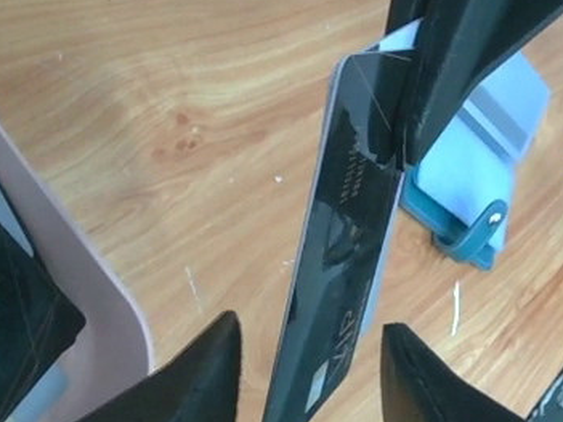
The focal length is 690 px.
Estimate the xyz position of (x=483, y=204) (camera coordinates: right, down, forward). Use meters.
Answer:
(0.129, -0.004, 0.435)

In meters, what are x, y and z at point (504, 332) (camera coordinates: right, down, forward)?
(0.153, 0.083, 0.463)

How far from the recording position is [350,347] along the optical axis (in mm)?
156

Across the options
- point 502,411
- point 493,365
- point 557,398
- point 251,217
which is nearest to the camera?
point 502,411

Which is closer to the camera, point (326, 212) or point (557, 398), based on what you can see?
point (326, 212)

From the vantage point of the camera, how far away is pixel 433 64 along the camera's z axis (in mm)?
137

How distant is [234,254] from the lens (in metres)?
0.313

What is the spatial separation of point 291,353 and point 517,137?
35.8 cm

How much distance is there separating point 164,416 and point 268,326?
237 mm

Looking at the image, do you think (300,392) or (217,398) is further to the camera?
(300,392)

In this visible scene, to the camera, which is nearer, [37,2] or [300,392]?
[300,392]

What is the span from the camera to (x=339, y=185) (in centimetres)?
13.2

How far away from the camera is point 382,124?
13.8 cm

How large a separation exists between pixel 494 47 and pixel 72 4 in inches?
6.84

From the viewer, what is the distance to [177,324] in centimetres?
29.0

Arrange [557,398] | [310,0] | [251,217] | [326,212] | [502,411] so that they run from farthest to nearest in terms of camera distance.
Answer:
[557,398]
[310,0]
[251,217]
[326,212]
[502,411]

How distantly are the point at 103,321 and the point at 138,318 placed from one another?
0.90 inches

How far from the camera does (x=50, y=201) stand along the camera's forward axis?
0.698 feet

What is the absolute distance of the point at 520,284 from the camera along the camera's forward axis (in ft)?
1.577

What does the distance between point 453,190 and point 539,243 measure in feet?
0.437

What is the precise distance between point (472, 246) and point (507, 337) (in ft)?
0.325

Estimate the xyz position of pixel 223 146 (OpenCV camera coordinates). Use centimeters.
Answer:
(-2.5, -2.8, 31.4)

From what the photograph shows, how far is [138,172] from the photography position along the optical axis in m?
0.284
